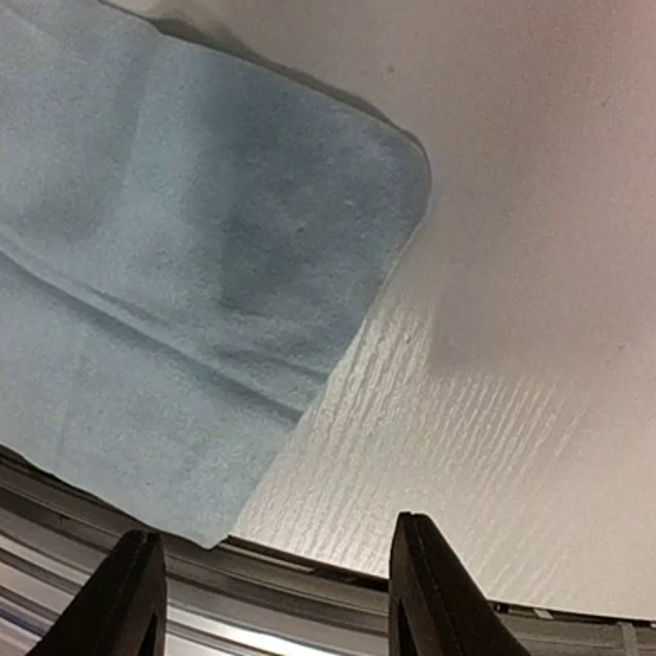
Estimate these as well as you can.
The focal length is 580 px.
What's the approach distance from the fingertips to the light-blue cloth at column 140, row 236?
a. 3.6 inches
b. 2.1 inches
b. 2.1 inches
alignment move for the light-blue cloth at column 140, row 236?
a. 1.0 inches right / 1.5 inches down
b. 1.0 inches right / 1.5 inches up
c. 1.0 inches left / 1.5 inches up
d. 1.0 inches left / 1.5 inches down
c. 1.0 inches left / 1.5 inches up
